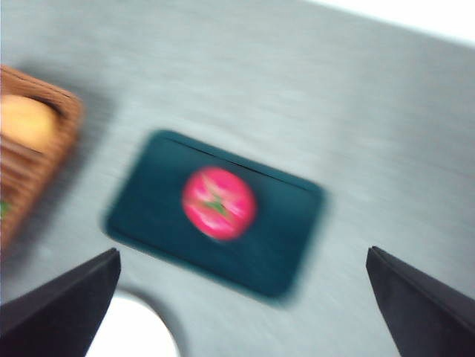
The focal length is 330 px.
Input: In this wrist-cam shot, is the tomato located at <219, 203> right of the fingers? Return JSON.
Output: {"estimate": false}
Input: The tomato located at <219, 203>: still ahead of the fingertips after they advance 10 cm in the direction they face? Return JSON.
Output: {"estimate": true}
